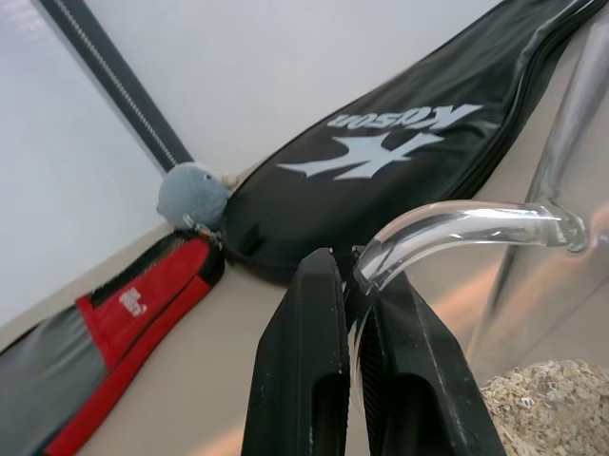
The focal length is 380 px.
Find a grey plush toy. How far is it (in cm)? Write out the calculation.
Position in the image: (193, 197)
Edge pixels: (160, 187), (224, 208)
Apparent span = sqrt((224 - 160)^2 + (208 - 187)^2) = 67 px
Real span ≈ 6.7 cm
Depth = focal length * real span / apparent span = 380 * 6.7 / 67 = 38.0 cm
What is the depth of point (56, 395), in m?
0.262
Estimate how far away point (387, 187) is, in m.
0.262
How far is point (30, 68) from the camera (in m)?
0.534
